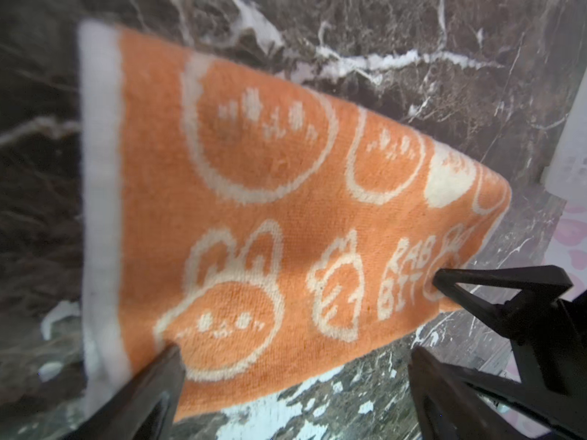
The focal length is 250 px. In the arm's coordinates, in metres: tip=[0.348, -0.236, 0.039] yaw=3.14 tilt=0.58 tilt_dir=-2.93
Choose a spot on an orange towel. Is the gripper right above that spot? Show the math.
Orange towel: at (279, 216)
Where the gripper would land: (266, 329)
Error right in the picture ~ 0.007 m
Error up in the picture ~ 0.048 m
Picture right, in the arm's axes = (cos(yaw), sin(yaw)) = (cos(3.14), sin(3.14)) = (-1.000, 0.002)
Picture up, in the arm's axes = (-sin(yaw), cos(yaw)) = (-0.002, -1.000)
Move = error right * picture right + error up * picture up = 0.007 * (-1.000, 0.002) + 0.048 * (-0.002, -1.000) = (-0.007, -0.048) m
Target = tip + move = (0.348, -0.236) + (-0.007, -0.048) = (0.341, -0.284) m
Distance to move = sqrt((-0.007)**2 + (-0.048)**2) = 0.049 m
Lined up (within 0.02 m)? 0.049 >= 0.02, so no
